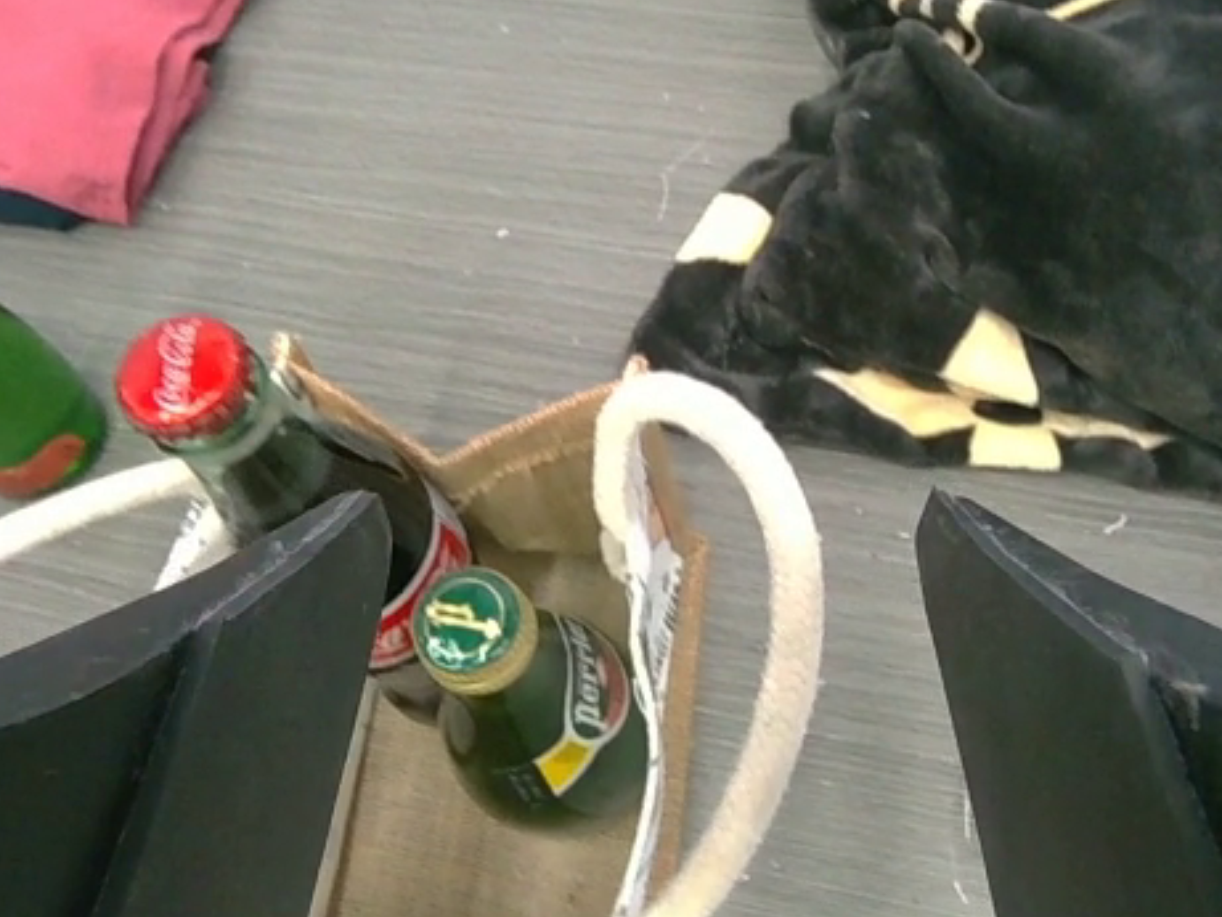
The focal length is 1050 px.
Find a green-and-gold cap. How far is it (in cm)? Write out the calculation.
Position in the image: (475, 618)
Edge pixels: (475, 568), (475, 693)
Size in pixels = 693 − 568 = 125 px
Physical size ≈ 2.8 cm
Depth = focal length × physical size / size in pixels = 1050 × 2.8 / 125 = 23.5 cm
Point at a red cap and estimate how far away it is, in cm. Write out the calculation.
Position in the image: (181, 382)
Edge pixels: (117, 378), (247, 378)
Size in pixels = 247 − 117 = 130 px
Physical size ≈ 2.6 cm
Depth = focal length × physical size / size in pixels = 1050 × 2.6 / 130 = 21.0 cm
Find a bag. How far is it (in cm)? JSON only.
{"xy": [470, 910], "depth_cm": 37.7}
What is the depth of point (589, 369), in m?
0.485
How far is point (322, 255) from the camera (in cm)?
52.6
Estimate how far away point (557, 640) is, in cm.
27.8
